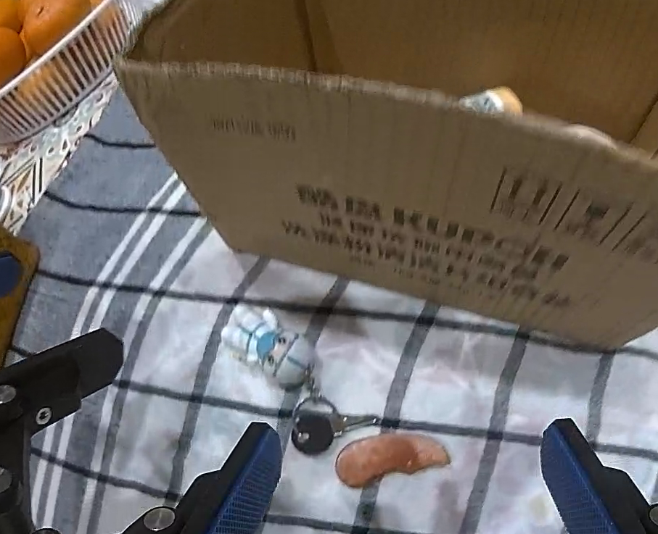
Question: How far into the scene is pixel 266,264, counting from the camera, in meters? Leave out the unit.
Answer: 0.262

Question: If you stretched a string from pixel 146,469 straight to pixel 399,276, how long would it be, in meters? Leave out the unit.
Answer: 0.178

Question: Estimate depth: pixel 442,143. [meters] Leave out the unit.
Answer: 0.115

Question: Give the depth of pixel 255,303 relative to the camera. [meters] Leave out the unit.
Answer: 0.253

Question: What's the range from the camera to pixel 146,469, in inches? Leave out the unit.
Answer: 8.8

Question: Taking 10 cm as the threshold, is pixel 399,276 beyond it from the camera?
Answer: yes

